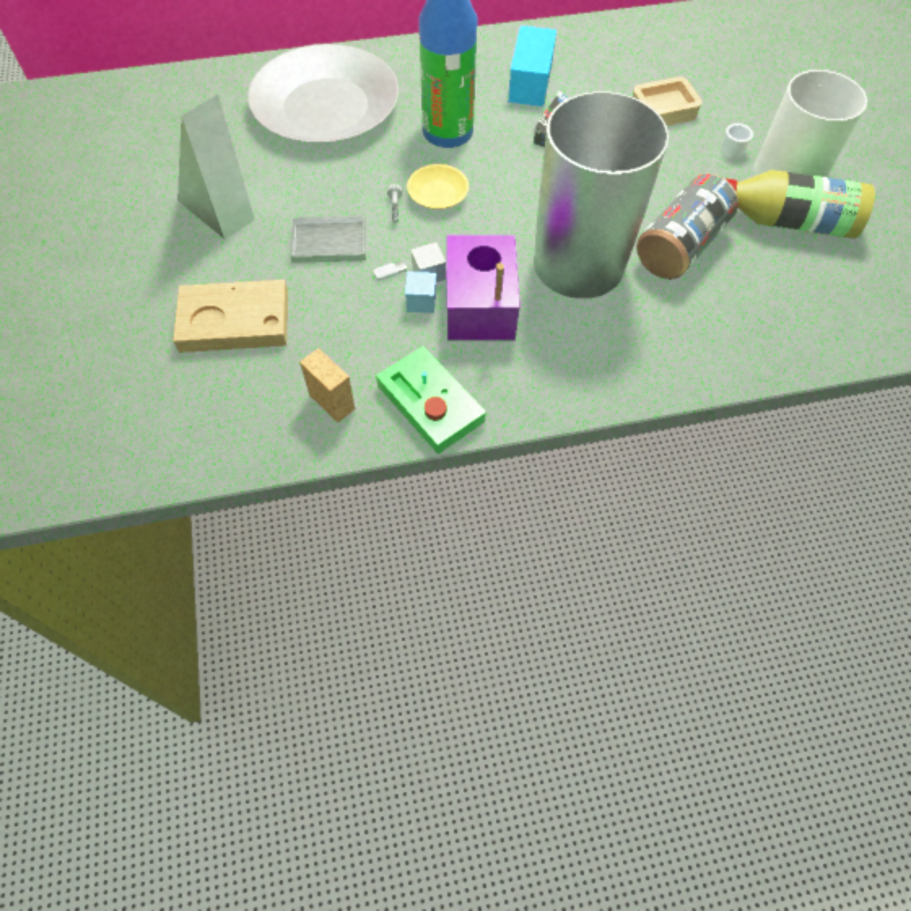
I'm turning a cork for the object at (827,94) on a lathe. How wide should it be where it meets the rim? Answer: roughly 8.5 cm
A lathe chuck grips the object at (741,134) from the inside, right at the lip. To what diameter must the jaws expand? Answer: roughly 2.8 cm
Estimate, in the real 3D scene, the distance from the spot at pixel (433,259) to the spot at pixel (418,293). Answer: roughly 5.3 cm
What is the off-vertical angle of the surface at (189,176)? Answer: roughly 0 degrees
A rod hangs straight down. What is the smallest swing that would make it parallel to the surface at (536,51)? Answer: roughly 90 degrees
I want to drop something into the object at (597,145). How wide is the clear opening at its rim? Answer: roughly 11.4 cm
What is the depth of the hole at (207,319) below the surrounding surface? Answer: roughly 0.7 cm
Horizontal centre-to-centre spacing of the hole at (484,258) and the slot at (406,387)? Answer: roughly 16.5 cm
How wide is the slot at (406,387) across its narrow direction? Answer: roughly 1.3 cm
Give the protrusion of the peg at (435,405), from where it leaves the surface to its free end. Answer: roughly 1.1 cm
